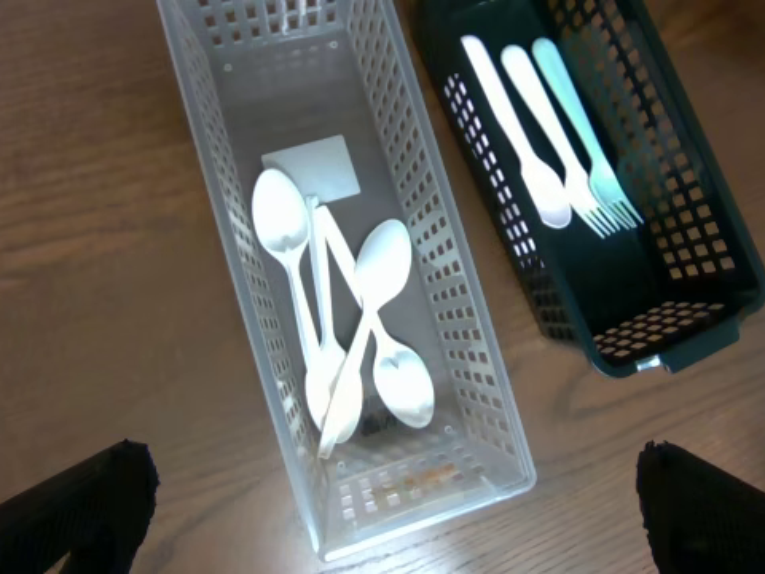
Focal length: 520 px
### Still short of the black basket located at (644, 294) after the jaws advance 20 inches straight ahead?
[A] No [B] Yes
[A] No

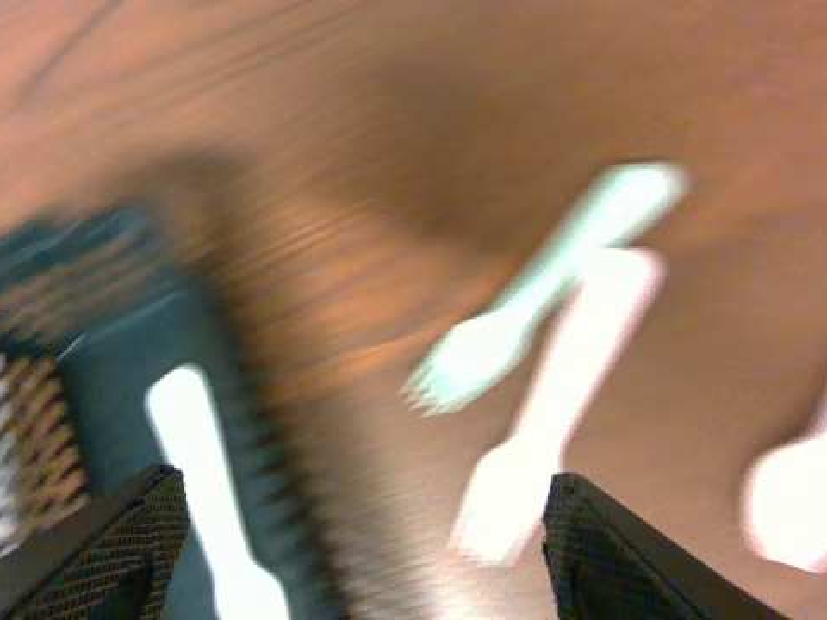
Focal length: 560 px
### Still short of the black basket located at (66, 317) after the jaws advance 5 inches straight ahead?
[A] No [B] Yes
[B] Yes

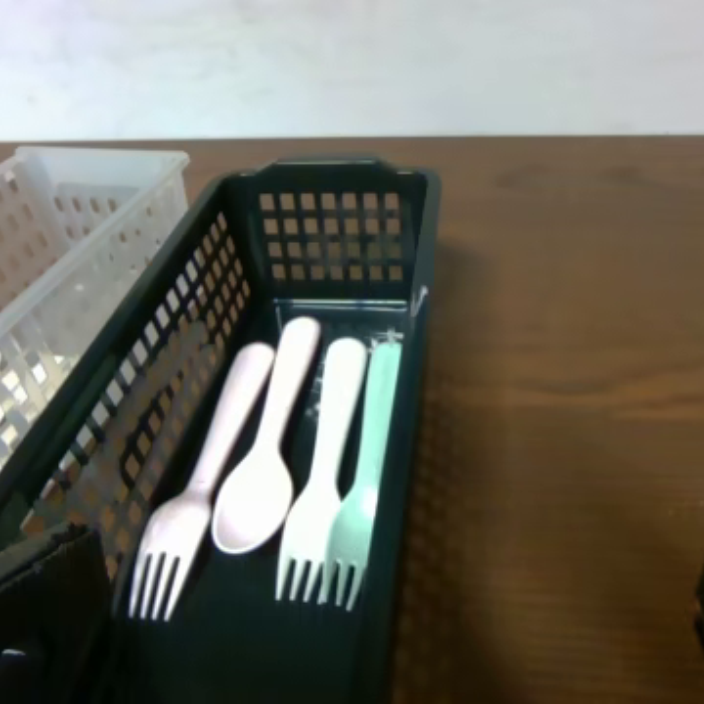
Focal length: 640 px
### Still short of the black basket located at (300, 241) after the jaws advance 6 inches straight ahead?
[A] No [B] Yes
[B] Yes

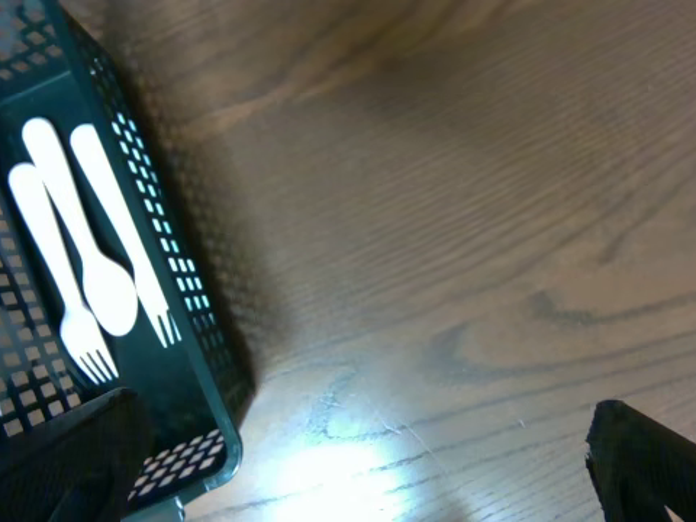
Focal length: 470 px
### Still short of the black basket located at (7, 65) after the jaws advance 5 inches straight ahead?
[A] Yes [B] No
[A] Yes

